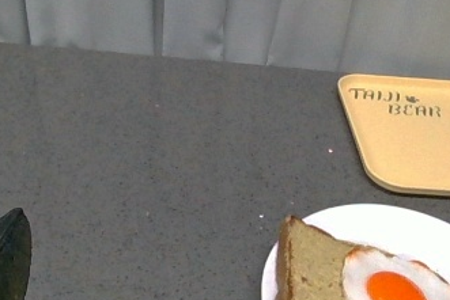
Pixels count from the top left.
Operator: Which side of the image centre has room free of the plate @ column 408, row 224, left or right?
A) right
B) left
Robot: B) left
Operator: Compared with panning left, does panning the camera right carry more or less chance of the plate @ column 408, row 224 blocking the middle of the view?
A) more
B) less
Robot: A) more
